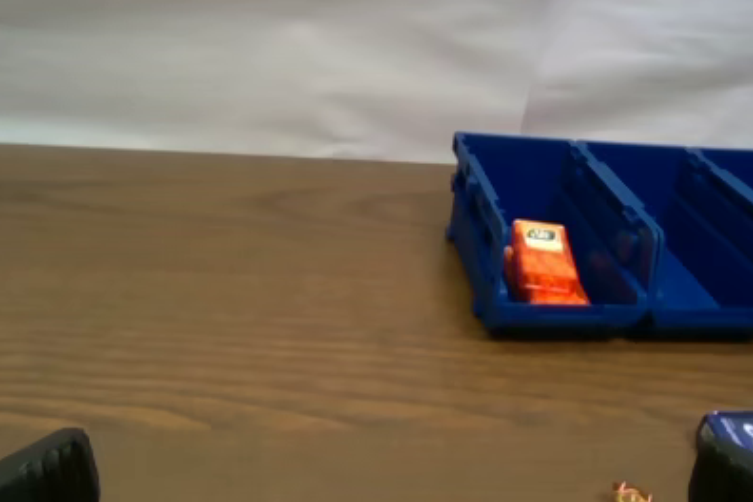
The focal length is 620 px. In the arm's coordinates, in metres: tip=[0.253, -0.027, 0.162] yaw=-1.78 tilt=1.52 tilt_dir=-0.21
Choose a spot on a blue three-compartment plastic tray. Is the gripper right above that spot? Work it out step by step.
Blue three-compartment plastic tray: at (729, 240)
Spot straight below the gripper: below the image
Gap right in the image ≈ 0.244 m
Gap up in the image ≈ 0.336 m
Image right, in the arm's axes = (cos(yaw), sin(yaw)) = (cos(-1.78), sin(-1.78)) = (-0.208, -0.978)
Image up, in the arm's axes = (-sin(yaw), cos(yaw)) = (0.978, -0.208)
Move = gap right × image right + gap up × image up = 0.244 × (-0.208, -0.978) + 0.336 × (0.978, -0.208) = (0.278, -0.309) m
Target = tip + move = (0.253, -0.027) + (0.278, -0.309) = (0.531, -0.336) m
Length of the move = √(0.278² + (-0.309)²) = 0.416 m
Lined up (within 0.02 m)? 0.416 ≥ 0.02, so no
